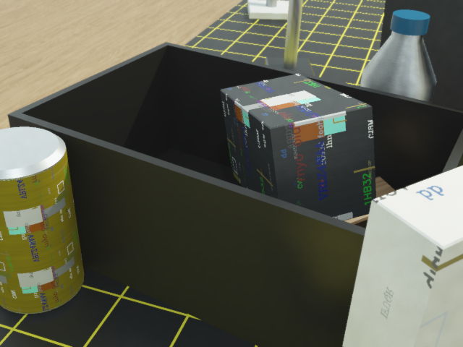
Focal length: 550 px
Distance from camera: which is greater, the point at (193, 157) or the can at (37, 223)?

point at (193, 157)

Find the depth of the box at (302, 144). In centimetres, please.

35.3

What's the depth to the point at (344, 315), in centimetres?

32.9

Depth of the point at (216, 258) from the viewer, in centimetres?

36.3

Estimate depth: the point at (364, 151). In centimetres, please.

36.7

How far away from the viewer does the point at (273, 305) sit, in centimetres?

35.6

